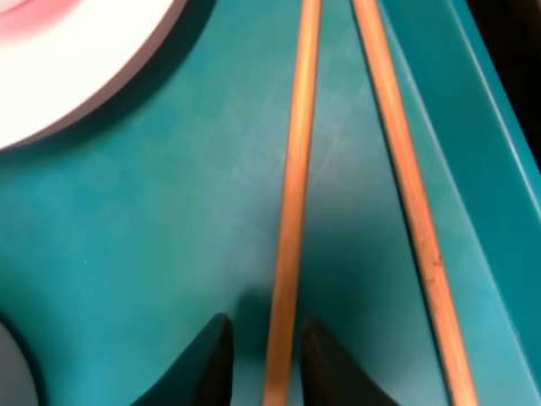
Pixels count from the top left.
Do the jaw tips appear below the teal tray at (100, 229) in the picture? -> Yes.
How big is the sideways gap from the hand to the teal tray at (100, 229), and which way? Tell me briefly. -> Something like 5.7 centimetres left.
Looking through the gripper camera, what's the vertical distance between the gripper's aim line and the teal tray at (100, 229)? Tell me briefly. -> Looks like 0.9 centimetres up.
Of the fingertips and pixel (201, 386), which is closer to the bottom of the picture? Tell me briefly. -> Pixel (201, 386) is nearer the bottom of the picture than the fingertips.
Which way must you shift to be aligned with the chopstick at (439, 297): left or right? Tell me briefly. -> My answer: right.
